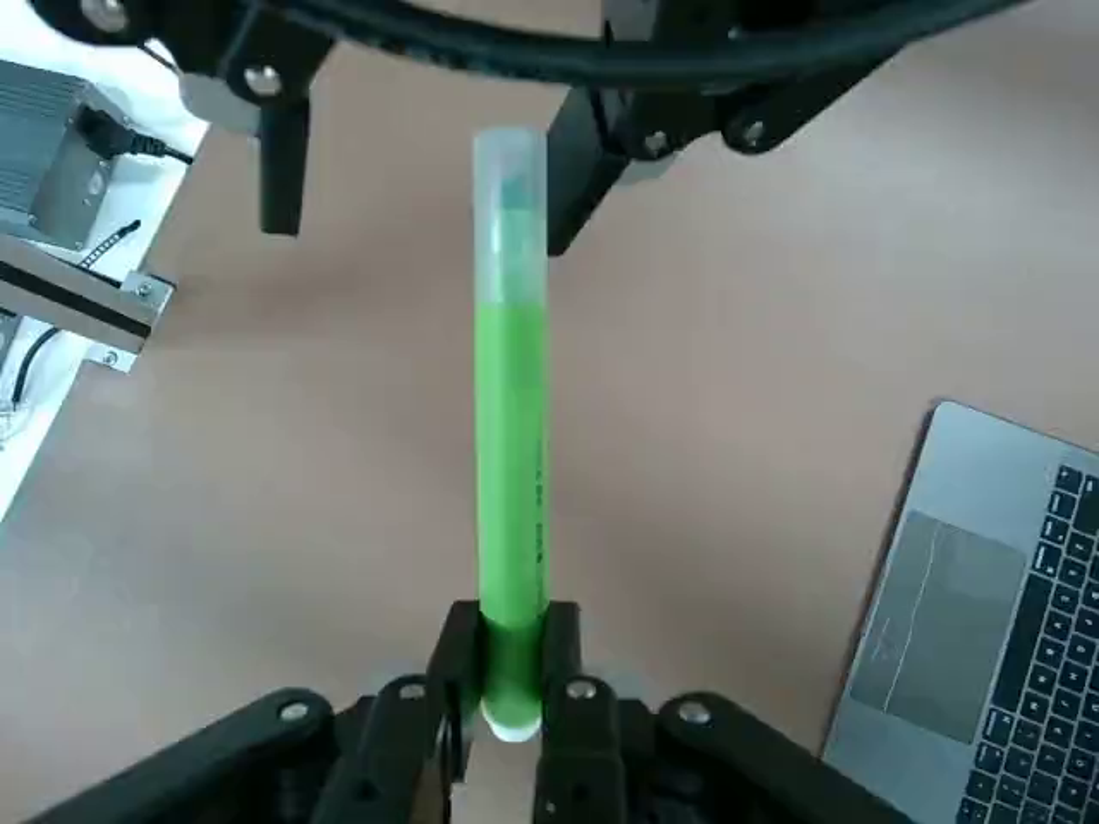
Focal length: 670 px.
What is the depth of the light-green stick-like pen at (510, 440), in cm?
14.0
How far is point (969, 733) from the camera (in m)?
0.443
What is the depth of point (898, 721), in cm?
44.6
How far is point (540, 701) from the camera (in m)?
0.142
